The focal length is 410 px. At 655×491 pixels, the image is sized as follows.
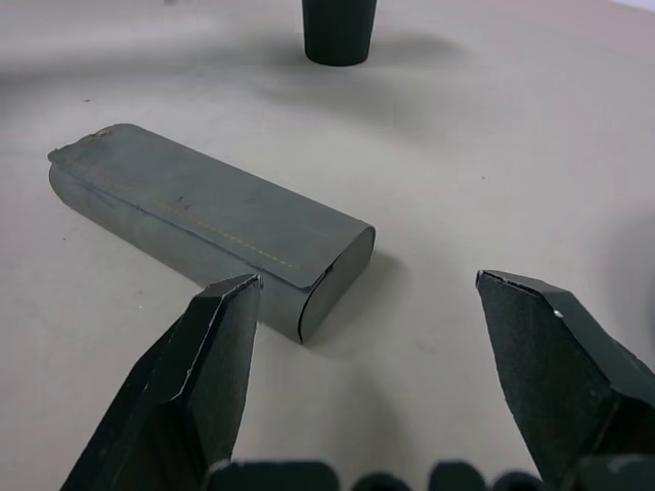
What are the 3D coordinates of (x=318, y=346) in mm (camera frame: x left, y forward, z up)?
(2, 148, -37)

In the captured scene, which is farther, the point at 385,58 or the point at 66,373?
the point at 385,58

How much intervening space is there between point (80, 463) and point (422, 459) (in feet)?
0.313

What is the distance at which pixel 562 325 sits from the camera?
68 millimetres

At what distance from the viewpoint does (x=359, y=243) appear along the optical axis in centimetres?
15.6

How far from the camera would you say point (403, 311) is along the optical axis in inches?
6.29

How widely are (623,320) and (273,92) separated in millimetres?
243

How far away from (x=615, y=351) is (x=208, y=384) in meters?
0.065

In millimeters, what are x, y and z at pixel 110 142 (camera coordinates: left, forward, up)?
(105, 197, 51)

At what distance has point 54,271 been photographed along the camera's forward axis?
171mm

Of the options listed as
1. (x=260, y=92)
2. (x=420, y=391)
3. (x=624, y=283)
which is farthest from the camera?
(x=260, y=92)

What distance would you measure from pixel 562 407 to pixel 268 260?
97 mm

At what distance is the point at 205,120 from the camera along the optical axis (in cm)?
25.6

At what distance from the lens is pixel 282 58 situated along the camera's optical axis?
12.86 inches

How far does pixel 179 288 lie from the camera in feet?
0.548

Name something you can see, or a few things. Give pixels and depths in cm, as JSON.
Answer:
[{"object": "cup", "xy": [340, 30], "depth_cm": 30.0}]

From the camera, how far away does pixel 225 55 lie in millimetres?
327

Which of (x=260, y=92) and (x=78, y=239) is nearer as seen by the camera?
(x=78, y=239)
